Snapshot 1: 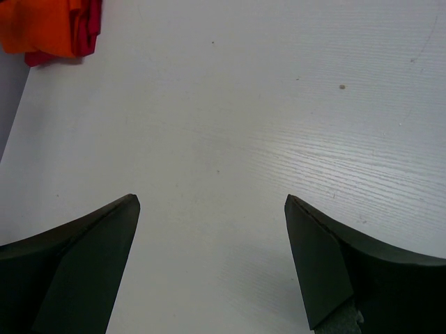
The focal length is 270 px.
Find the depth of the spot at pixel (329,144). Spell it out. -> thirty-two centimetres
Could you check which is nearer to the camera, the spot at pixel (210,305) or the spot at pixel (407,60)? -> the spot at pixel (407,60)
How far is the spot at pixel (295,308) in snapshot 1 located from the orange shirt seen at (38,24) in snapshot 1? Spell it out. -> sixty-six centimetres
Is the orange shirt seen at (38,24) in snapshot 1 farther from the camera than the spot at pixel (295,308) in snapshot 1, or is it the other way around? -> the orange shirt seen at (38,24) in snapshot 1
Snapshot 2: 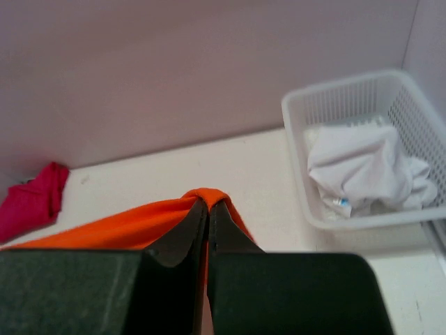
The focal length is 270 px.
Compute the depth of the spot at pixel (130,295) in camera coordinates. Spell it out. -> three centimetres
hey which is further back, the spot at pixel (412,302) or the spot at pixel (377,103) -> the spot at pixel (377,103)
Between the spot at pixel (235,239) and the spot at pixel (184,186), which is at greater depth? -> the spot at pixel (184,186)
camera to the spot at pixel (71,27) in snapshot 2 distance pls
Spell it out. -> fifty-two centimetres
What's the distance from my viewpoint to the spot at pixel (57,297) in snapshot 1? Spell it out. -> eight centimetres
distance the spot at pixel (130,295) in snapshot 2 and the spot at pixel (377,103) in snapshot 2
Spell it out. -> seventy-three centimetres
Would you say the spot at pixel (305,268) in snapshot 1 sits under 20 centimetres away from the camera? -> yes
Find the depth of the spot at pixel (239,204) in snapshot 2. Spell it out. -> sixty-two centimetres
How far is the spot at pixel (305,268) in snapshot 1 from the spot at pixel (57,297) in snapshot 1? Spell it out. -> nine centimetres
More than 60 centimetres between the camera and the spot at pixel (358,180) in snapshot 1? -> no
